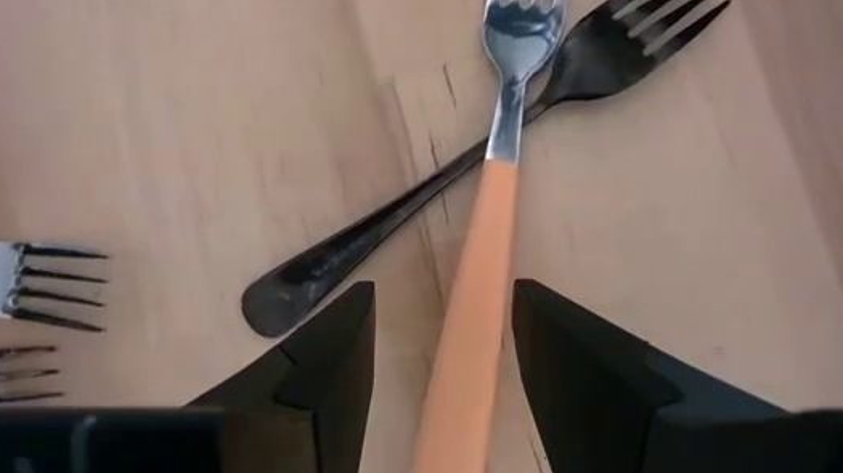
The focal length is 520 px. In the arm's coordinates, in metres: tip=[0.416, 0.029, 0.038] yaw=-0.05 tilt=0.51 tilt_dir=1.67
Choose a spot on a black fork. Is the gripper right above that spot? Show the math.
Black fork: pixel (445, 178)
Going straight down, the gripper lands at: (448, 295)
Offset right in the picture ~ -0.001 m
Offset up in the picture ~ 0.034 m
Picture right, in the arm's axes = (cos(yaw), sin(yaw)) = (cos(-0.05), sin(-0.05)) = (0.999, -0.050)
Picture up, in the arm's axes = (-sin(yaw), cos(yaw)) = (0.050, 0.999)
Move = offset right * picture right + offset up * picture up = -0.001 * (0.999, -0.050) + 0.034 * (0.050, 0.999) = (0.001, 0.034) m
Target = tip + move = (0.416, 0.029) + (0.001, 0.034) = (0.417, 0.063) m
Length of the move = sqrt(0.001**2 + 0.034**2) = 0.034 m
Lined up (within 0.02 m)? 0.034 >= 0.02, so no
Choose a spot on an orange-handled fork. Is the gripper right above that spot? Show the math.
Orange-handled fork: pixel (488, 223)
Going straight down, the gripper lands at: (448, 295)
Offset right in the picture ~ 0.011 m
Offset up in the picture ~ 0.020 m
Picture right, in the arm's axes = (cos(yaw), sin(yaw)) = (cos(-0.05), sin(-0.05)) = (0.999, -0.050)
Picture up, in the arm's axes = (-sin(yaw), cos(yaw)) = (0.050, 0.999)
Move = offset right * picture right + offset up * picture up = 0.011 * (0.999, -0.050) + 0.020 * (0.050, 0.999) = (0.012, 0.019) m
Target = tip + move = (0.416, 0.029) + (0.012, 0.019) = (0.428, 0.048) m
Length of the move = sqrt(0.012**2 + 0.019**2) = 0.022 m
Lined up (within 0.02 m)? 0.022 >= 0.02, so no
